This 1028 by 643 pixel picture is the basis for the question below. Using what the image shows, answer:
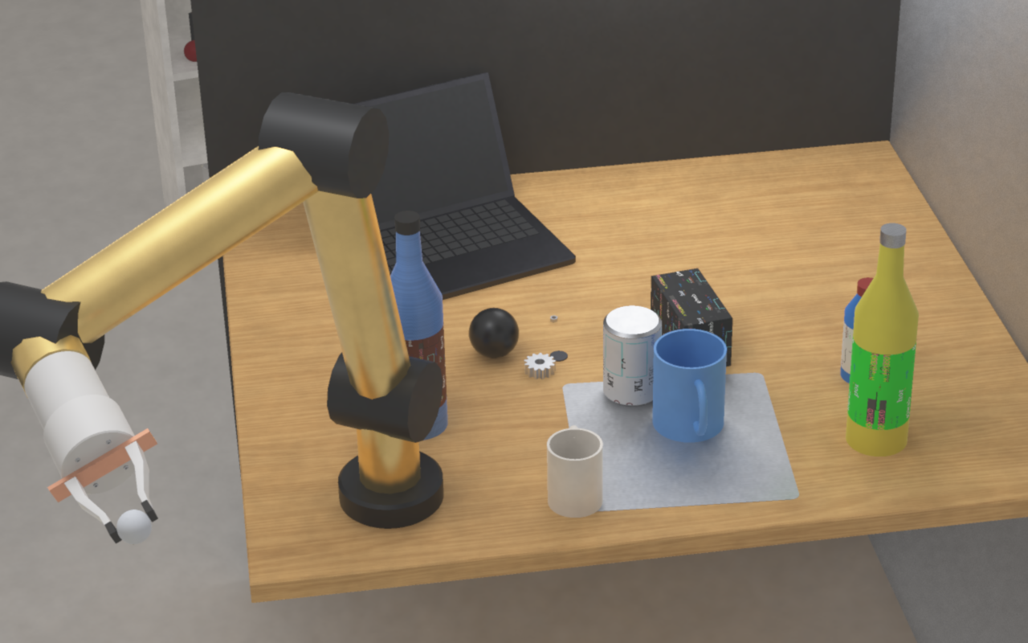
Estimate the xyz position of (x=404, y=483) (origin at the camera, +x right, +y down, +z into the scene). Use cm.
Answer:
(-13.0, 19.2, 266.3)

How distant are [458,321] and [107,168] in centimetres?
212.1

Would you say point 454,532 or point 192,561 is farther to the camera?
point 192,561

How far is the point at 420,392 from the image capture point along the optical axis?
102.12 inches

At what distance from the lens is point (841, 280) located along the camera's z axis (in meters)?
3.117

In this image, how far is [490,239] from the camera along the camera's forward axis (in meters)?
3.205

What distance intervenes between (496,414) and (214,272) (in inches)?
72.28

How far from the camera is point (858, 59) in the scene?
133.00 inches

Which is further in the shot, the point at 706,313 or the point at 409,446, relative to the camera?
the point at 706,313

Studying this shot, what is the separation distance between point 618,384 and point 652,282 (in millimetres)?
200

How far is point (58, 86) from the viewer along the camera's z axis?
5320mm

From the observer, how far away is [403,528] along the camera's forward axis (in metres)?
2.665

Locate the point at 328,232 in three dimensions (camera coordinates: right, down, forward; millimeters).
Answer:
(-197, -94, 2393)

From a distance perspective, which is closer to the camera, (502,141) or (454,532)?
(454,532)

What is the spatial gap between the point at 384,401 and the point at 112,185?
8.097ft

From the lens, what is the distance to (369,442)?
263.3 cm

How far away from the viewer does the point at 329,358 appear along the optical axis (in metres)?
2.977
